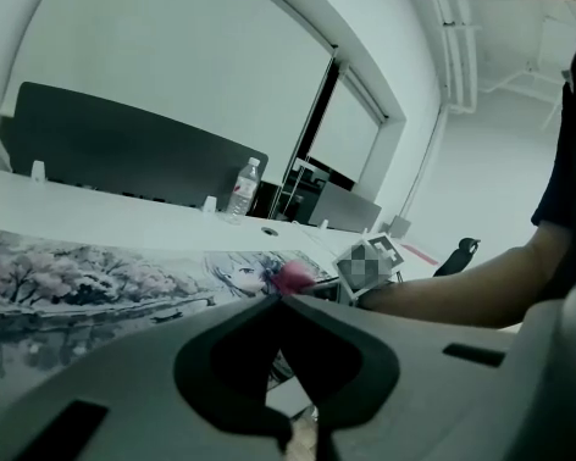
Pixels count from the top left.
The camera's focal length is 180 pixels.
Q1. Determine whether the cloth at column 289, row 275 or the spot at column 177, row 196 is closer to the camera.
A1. The cloth at column 289, row 275.

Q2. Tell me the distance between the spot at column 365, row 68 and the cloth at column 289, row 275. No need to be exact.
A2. 1277 mm.

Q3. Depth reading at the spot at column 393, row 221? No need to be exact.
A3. 1749 mm.

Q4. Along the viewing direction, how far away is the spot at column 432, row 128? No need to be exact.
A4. 1856 mm.

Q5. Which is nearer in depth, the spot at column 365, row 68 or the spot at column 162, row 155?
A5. The spot at column 162, row 155.

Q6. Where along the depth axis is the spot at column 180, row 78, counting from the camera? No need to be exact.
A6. 456 mm.

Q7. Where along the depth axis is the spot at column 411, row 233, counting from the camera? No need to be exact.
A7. 2327 mm.

